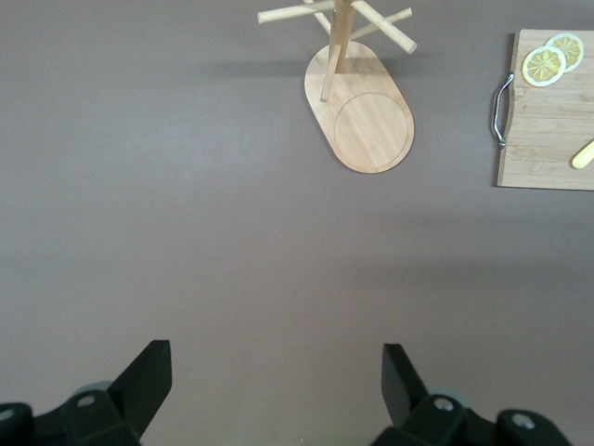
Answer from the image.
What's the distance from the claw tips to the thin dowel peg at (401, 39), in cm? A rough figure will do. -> 29 cm from the fingertips.
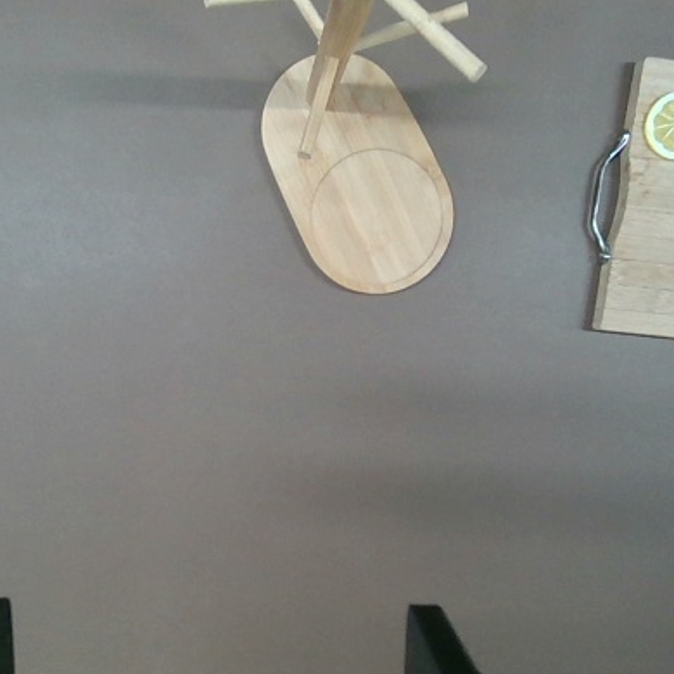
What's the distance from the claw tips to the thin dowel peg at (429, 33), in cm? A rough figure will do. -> 31 cm from the fingertips.
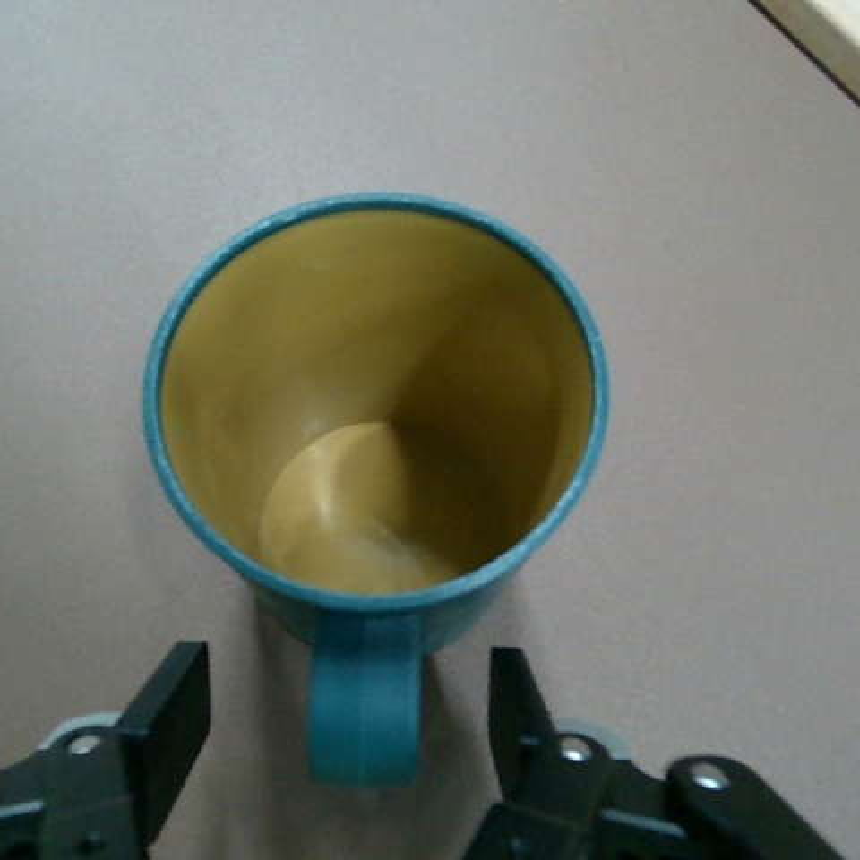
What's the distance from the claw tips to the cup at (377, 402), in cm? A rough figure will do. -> 9 cm from the fingertips.
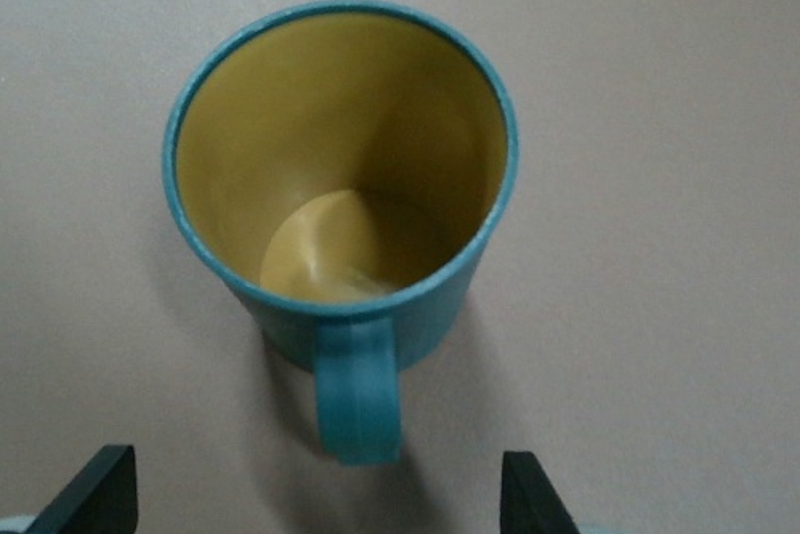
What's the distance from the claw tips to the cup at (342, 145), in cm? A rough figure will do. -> 11 cm from the fingertips.
